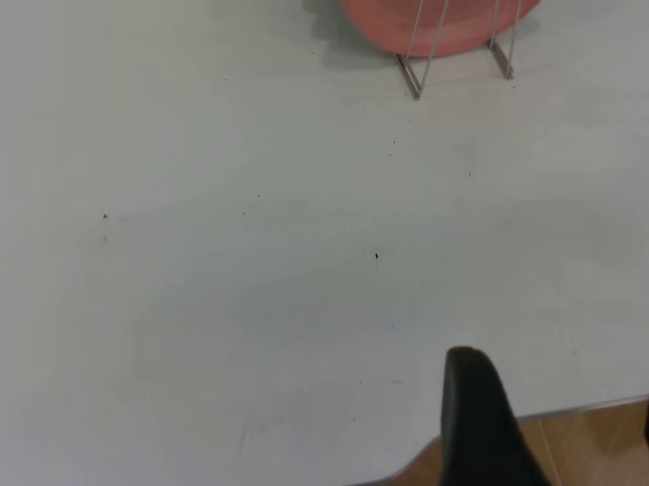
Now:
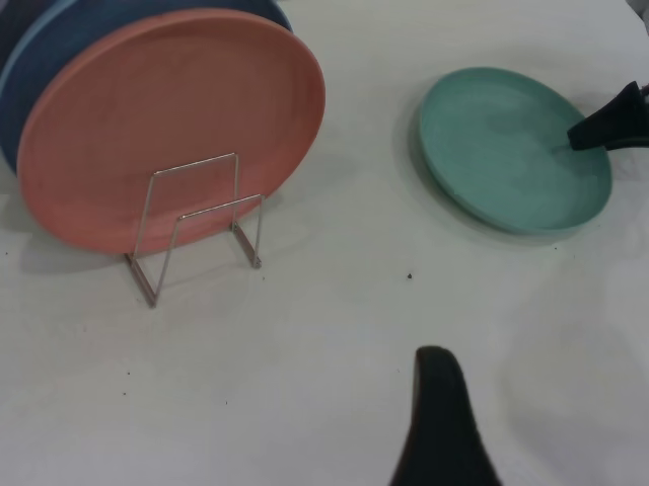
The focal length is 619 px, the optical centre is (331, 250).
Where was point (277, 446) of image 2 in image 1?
[509, 211]
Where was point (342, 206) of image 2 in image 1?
[597, 35]
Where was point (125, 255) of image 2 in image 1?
[399, 59]
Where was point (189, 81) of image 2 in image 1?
out of view
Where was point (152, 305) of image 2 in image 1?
[417, 97]
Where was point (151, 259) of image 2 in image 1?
[418, 65]
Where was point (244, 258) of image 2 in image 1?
[498, 71]
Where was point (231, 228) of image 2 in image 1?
[489, 45]
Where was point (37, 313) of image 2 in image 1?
[331, 94]
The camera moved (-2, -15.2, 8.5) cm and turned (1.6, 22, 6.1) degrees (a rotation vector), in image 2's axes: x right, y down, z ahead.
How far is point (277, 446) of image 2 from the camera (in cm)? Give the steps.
In image 1: (509, 211)
Lens distortion: small
With the camera's turn undone = (509, 211) rotated by (-1.6, -22, -6.1) degrees = (263, 224)
Shift in y = 224 - 446 = -222 px
Pixels from centre = 224 - 250 = -26 px
Depth = (focal length · move down - pixels from centre · move ahead) / shift = (619 · (-15.2) - (-26) · 8.5) / (-222) = (-9408.8 - (-221)) / (-222) = -9187.8 / (-222) = 41.4 cm
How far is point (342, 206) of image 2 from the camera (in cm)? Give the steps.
In image 1: (597, 35)
Lens distortion: small
With the camera's turn undone = (597, 35) rotated by (-1.6, -22, -6.1) degrees = (323, 57)
Shift in y = 57 - 206 = -149 px
Pixels from centre = 57 - 250 = -193 px
Depth = (focal length · move down - pixels from centre · move ahead) / shift = (619 · (-15.2) - (-193) · 8.5) / (-149) = (-9408.8 - (-1640.5)) / (-149) = -7768.3 / (-149) = 52.1 cm
